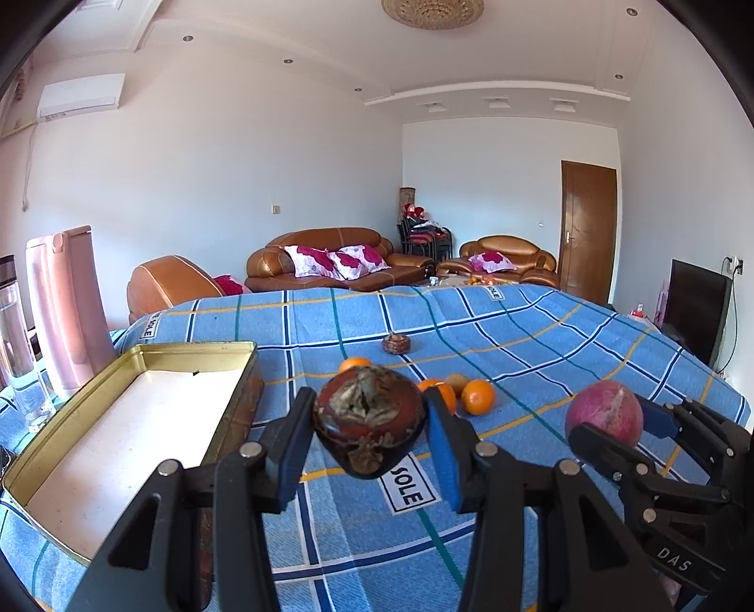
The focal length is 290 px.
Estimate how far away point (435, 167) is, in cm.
405.4
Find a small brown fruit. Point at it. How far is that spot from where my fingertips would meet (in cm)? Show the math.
Where the fingertips would meet: pixel (368, 397), depth ≈ 13.1 cm
Small brown fruit: pixel (396, 342), depth ≈ 39.5 cm
Ahead = object depth − fingertip depth = 39.5 − 13.1 = 26.4 cm
Right of the fingertips ≈ 3.8 cm
Down from the fingertips ≈ -0.6 cm
Distance = √(ahead² + right² + down²) = √(26.4² + 3.8² + (-0.6)²) = 26.7 cm
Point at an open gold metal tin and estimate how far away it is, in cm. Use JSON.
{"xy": [188, 351], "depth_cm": 31.1}
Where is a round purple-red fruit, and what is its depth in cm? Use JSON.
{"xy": [604, 415], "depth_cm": 10.3}
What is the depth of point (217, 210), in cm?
223.4
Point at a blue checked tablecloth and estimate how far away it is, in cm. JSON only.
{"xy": [518, 339], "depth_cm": 43.2}
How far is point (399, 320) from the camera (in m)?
0.45
